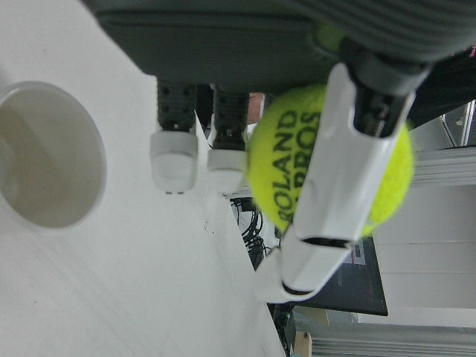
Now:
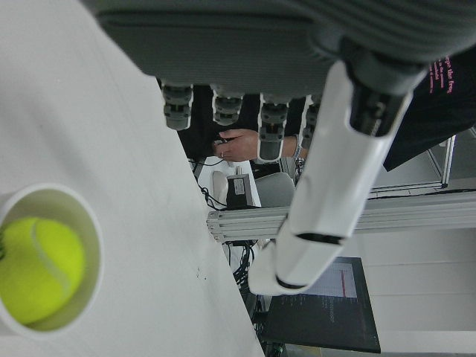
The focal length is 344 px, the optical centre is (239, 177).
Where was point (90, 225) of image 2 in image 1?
[91, 137]
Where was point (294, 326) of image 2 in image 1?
hidden
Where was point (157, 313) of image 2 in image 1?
[163, 256]
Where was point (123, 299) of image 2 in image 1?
[129, 236]
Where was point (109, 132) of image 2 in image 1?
[115, 69]
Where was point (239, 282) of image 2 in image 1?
[247, 245]
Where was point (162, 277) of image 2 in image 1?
[169, 222]
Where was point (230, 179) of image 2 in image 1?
hidden
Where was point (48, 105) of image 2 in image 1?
[51, 31]
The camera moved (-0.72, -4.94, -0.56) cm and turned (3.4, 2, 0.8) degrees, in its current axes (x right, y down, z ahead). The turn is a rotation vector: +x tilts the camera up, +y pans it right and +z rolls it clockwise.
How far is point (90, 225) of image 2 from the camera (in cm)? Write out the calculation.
Match in image 1: (91, 137)
Lens distortion: small
Corrected for the turn = (91, 137) rotated by (-3.4, -2, -0.8) degrees = (77, 159)
Shift in y = 159 − 225 = -66 px
Pixels from centre = 159 − 177 = -18 px
Depth = (focal length × move down − pixels from centre × move ahead) ÷ shift = (344 × (-4.94) − (-18) × (-0.56)) ÷ (-66) = (-1699.36 − 10.08) ÷ (-66) = -1709.44 ÷ (-66) = 25.9 cm
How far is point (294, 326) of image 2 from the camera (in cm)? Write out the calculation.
Match in image 1: hidden, so can't triangulate
Depth ≈ 102.6 cm
